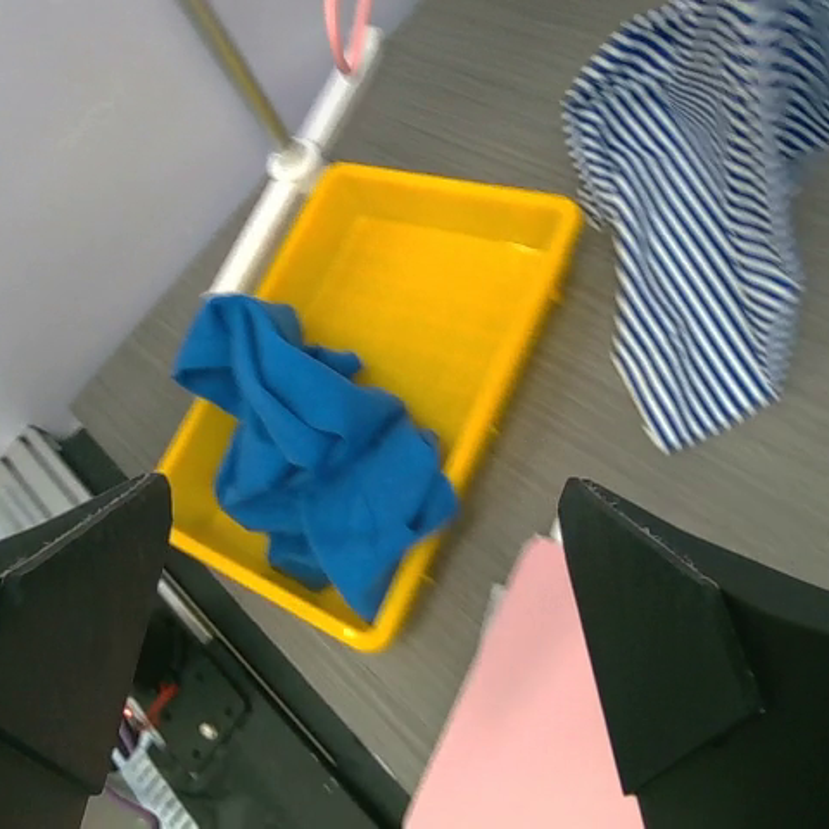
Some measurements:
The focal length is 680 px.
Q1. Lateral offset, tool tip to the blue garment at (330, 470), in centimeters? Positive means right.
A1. -3.1

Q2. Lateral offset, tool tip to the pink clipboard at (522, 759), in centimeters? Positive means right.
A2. 9.7

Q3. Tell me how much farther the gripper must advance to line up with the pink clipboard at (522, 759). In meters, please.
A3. 0.024

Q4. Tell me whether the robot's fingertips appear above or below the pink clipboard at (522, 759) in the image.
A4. above

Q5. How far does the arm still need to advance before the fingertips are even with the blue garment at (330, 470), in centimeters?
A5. 21.0

